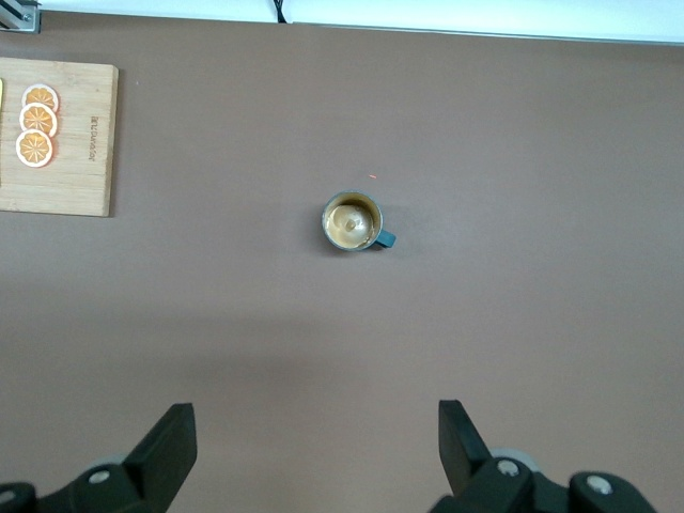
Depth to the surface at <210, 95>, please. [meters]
roughly 0.659 meters
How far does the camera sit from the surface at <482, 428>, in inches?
roughly 26.0 inches
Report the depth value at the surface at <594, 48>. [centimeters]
roughly 65.4 centimeters
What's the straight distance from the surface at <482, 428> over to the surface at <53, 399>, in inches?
roughly 27.4 inches
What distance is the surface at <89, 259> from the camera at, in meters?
roughly 0.662 meters
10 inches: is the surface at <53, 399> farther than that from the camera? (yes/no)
yes
